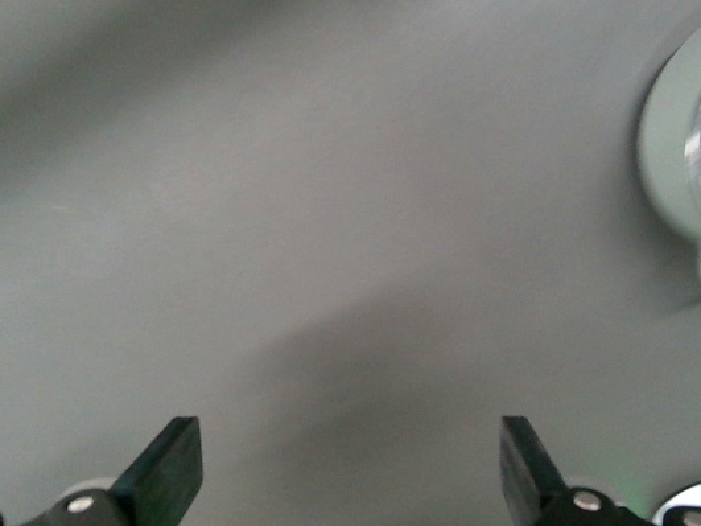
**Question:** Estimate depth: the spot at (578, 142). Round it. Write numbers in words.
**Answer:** Fifty-three centimetres

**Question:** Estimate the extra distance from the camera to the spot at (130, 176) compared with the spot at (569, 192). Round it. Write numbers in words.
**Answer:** Nine centimetres

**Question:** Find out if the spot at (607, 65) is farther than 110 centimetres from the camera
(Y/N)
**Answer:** N

